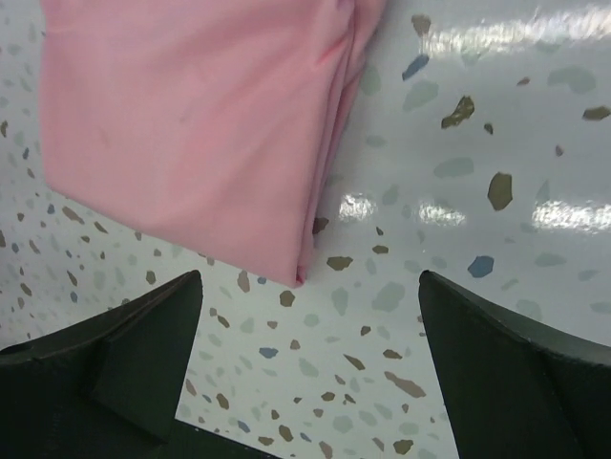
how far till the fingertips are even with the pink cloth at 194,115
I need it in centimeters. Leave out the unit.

12.6

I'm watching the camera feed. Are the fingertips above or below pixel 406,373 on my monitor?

above

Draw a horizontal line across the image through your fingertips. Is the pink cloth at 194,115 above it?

yes

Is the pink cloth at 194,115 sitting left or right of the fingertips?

left

